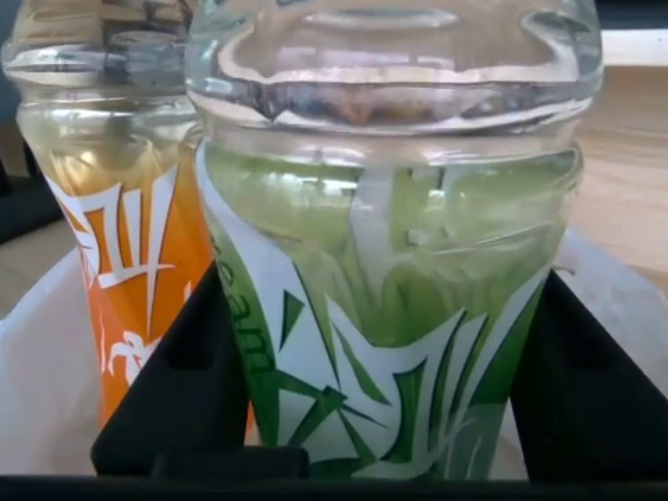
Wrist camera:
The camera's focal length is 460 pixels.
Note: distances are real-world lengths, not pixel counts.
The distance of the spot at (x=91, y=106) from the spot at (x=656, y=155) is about 38.3 centimetres.
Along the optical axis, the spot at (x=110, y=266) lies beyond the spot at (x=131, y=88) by 2.0 centimetres.
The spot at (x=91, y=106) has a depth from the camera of 12.6 centimetres.
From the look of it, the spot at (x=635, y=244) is 36.9 centimetres from the camera.
